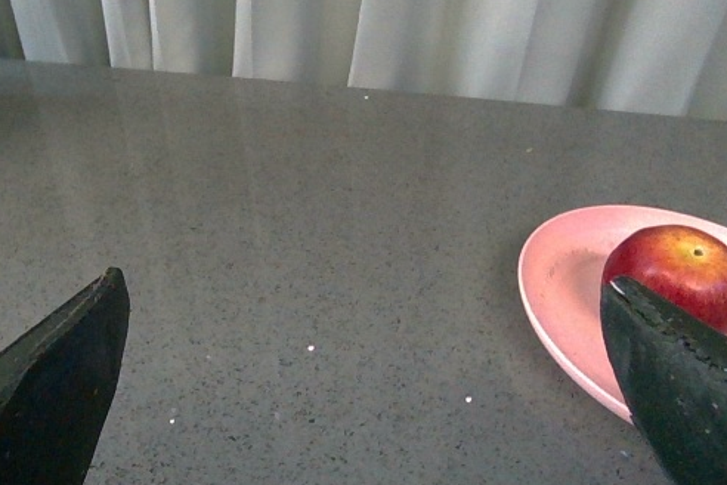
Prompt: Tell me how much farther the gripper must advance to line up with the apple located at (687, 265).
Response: That'd be 20.3 centimeters.

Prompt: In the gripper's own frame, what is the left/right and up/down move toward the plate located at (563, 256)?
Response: It's 19.3 centimeters to the right and 21.8 centimeters down in the gripper's frame.

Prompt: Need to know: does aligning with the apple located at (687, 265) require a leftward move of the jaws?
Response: No.

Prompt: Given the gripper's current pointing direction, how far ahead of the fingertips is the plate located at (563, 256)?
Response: Close to 28.5 centimeters.

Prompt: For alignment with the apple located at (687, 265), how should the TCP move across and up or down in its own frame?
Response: In the end effector's frame, pointing the fingers straight at the apple located at (687, 265) calls for a shift of 22.6 centimeters to the right and 16.0 centimeters down.

